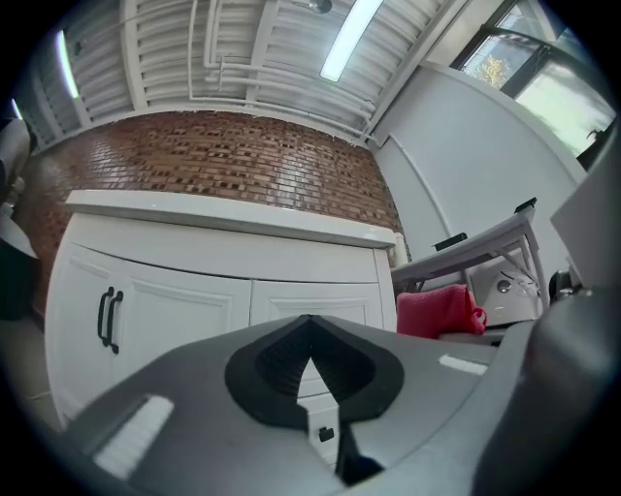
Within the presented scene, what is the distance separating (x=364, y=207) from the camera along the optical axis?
3.927ft

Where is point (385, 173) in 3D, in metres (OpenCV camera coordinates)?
(0.897, -0.883, 1.537)

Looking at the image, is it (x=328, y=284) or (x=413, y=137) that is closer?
(x=328, y=284)

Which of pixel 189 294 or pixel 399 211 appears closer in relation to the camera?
pixel 189 294

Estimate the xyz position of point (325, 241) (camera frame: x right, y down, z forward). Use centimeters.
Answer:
(3.4, -1.3, 33.0)

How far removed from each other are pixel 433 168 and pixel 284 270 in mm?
1572

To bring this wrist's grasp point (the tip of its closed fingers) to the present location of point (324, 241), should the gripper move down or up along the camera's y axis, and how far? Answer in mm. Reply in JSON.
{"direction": "up", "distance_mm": 66}

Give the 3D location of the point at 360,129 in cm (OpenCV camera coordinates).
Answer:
(70.1, -167.1, 168.0)

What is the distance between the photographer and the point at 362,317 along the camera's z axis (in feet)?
0.971

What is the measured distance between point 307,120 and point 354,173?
0.951 metres

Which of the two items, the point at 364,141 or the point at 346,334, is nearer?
the point at 346,334

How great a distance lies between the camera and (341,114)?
1532 millimetres

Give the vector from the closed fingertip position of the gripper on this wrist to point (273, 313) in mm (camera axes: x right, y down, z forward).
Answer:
(-75, 65, 134)

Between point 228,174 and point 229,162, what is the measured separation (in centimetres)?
13.7

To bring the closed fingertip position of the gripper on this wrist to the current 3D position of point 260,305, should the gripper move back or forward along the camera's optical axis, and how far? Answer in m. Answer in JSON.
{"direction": "forward", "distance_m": 0.131}

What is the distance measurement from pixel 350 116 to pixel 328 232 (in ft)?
7.222

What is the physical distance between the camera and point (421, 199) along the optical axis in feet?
3.716

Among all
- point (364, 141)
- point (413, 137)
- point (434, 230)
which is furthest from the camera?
point (364, 141)

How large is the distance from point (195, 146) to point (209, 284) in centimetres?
128.8

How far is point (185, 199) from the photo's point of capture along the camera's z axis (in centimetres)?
22.1

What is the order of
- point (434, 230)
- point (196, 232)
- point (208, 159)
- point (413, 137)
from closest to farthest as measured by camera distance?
1. point (196, 232)
2. point (208, 159)
3. point (434, 230)
4. point (413, 137)

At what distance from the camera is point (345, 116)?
1.553m

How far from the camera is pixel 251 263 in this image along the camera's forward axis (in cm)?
26.4

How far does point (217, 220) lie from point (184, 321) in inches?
7.44

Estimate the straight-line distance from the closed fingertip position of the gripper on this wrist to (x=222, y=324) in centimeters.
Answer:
20.1

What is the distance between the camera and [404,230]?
50.79 inches

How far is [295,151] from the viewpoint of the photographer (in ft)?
3.864
